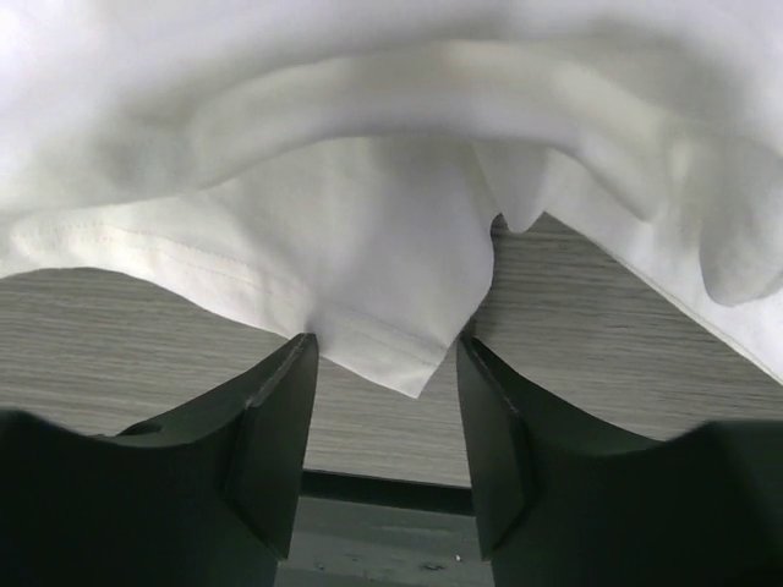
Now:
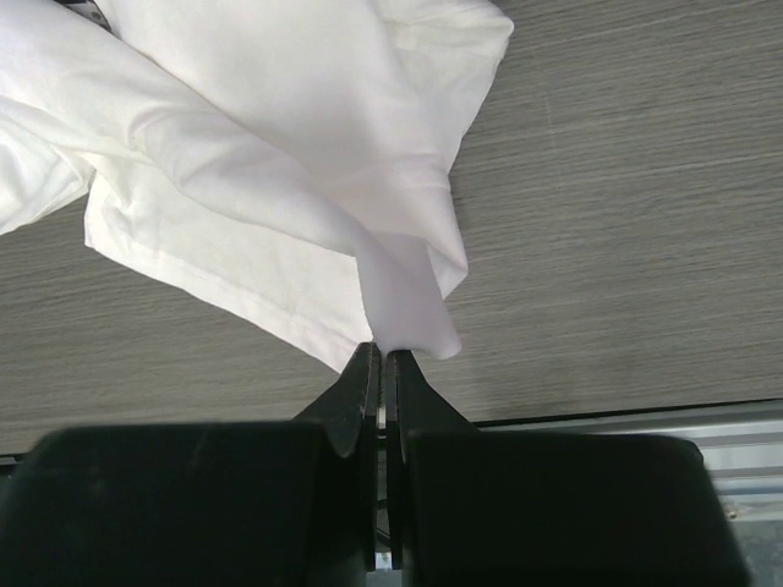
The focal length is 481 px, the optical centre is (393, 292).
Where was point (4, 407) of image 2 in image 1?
[13, 363]
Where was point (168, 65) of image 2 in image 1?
out of view
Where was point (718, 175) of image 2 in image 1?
out of view
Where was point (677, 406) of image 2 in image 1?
out of view
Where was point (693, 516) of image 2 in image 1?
on the gripper
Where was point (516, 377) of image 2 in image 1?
out of view
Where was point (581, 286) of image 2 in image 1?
out of view
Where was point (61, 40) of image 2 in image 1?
out of view
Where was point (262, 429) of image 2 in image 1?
on the gripper
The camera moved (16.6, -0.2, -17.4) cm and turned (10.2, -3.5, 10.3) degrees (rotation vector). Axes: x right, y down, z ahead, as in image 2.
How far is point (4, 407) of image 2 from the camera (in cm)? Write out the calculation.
Match in image 1: (13, 363)
Lens distortion: small
With the camera's turn undone = (13, 363) rotated by (-10.2, 3.5, -10.3) degrees = (66, 514)
Parallax in y = 514 - 407 = 107 px
Pixels from centre = 514 - 292 = 222 px
Depth = (focal length × move down - pixels from centre × move ahead) / parallax = (481 × (-0.2) - 222 × (-17.4)) / 107 = (-96.2 - (-3862.8)) / 107 = 3766.6 / 107 = 35.2 cm
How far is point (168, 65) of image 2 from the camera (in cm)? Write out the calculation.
Match in image 1: out of view, so can't triangulate
Estimated depth ≈ 22.1 cm
